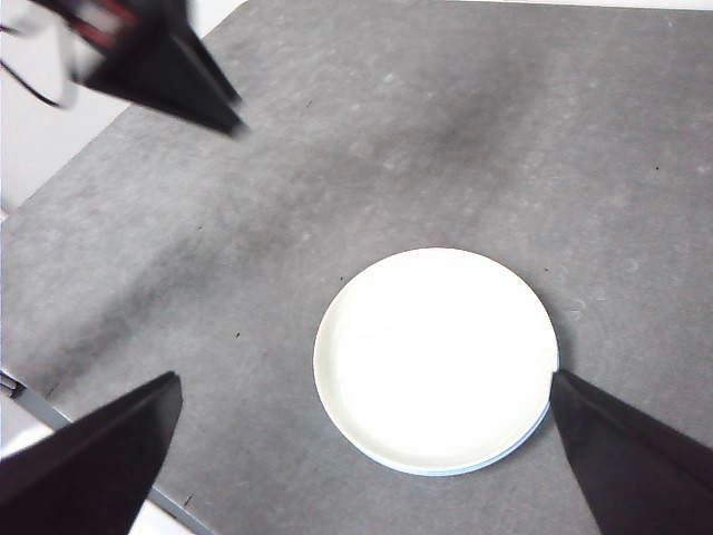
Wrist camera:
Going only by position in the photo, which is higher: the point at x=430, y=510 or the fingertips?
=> The fingertips.
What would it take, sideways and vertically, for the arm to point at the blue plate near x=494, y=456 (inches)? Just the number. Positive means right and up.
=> [3.7, -7.5]
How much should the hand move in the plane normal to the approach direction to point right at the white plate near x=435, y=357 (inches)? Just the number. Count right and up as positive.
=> [2.4, -6.4]
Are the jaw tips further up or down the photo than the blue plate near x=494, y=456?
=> Up.
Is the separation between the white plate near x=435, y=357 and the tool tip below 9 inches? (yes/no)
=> No.
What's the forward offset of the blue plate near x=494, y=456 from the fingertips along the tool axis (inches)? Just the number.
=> 7.5
